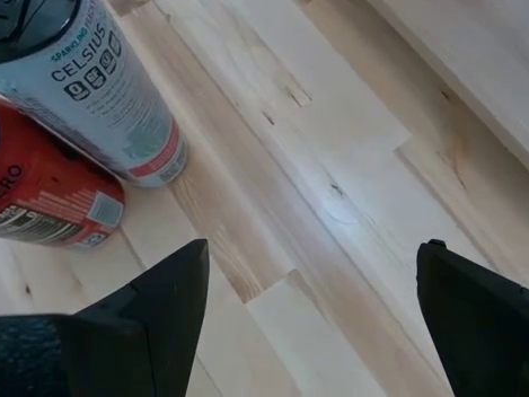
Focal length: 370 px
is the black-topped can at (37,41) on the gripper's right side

nope

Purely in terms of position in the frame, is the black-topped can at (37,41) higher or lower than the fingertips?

higher

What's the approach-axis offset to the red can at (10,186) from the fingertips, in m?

~0.057 metres

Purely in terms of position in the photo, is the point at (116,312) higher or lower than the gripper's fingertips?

lower

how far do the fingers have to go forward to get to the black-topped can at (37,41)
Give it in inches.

~1.8 inches

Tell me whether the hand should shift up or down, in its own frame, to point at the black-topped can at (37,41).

up

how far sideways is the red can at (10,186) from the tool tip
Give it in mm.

left: 135 millimetres

